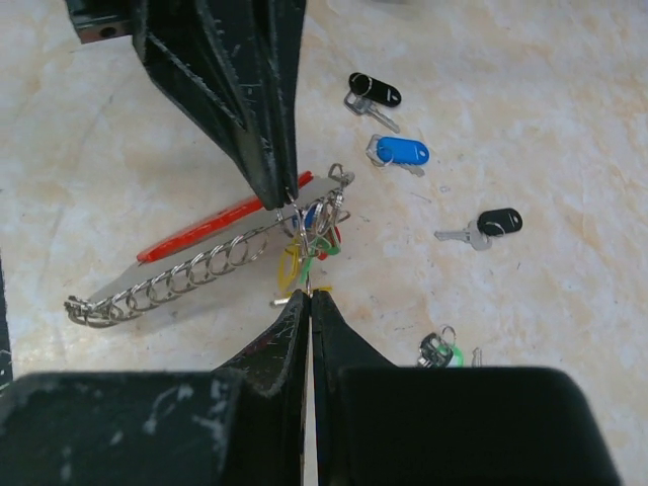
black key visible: Yes
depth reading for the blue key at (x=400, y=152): 32 cm
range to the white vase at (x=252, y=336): Not in the image
